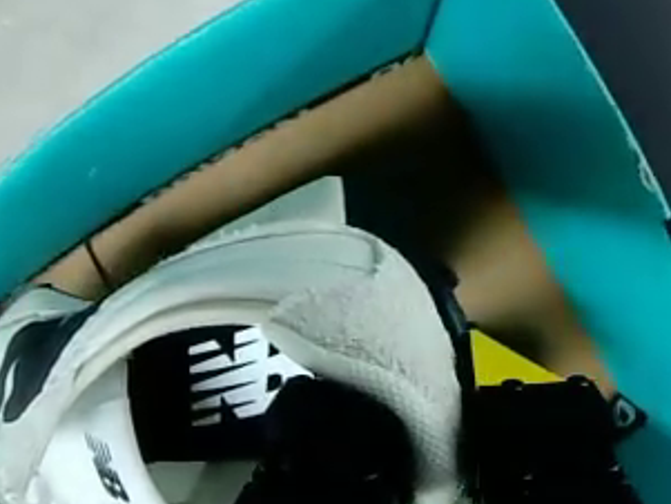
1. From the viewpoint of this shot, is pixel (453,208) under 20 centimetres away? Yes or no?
no
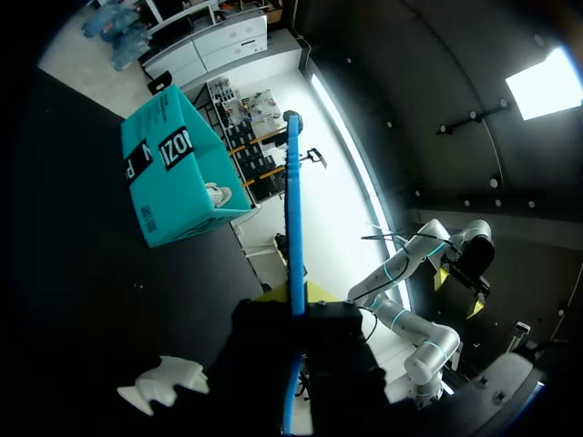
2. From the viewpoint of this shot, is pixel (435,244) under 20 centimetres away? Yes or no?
no
